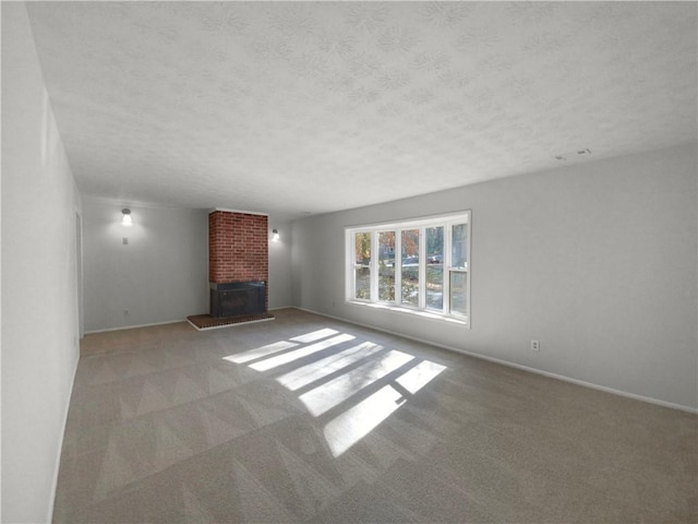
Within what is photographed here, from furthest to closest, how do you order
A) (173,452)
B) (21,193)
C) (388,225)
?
(388,225) → (173,452) → (21,193)

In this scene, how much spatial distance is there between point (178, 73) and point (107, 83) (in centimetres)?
46

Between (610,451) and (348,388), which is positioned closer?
(610,451)

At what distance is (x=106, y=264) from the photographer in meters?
5.32

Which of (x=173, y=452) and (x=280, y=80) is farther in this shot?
(x=173, y=452)

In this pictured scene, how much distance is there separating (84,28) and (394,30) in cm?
135

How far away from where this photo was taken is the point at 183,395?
2926mm

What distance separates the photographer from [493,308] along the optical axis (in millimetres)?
3875

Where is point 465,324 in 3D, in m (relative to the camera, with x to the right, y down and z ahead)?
(1.64, 0.88, 4.18)

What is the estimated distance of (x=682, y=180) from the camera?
2633 millimetres

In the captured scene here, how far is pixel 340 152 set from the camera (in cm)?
280

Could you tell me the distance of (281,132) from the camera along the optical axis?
93.1 inches

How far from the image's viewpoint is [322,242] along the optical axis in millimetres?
6781

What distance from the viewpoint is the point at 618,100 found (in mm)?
1899

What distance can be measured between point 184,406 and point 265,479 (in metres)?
1.32

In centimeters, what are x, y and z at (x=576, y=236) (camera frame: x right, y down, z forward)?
(244, -28, 319)

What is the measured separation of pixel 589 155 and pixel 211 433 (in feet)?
13.8

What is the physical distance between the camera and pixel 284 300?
25.2ft

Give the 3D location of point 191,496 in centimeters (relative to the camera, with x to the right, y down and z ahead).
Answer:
(-91, 135, 172)

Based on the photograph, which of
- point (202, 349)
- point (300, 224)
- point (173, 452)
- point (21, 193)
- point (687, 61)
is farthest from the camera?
point (300, 224)

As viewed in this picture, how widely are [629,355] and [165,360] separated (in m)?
5.25

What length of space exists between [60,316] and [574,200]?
4.84 meters

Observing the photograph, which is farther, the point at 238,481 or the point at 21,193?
the point at 238,481
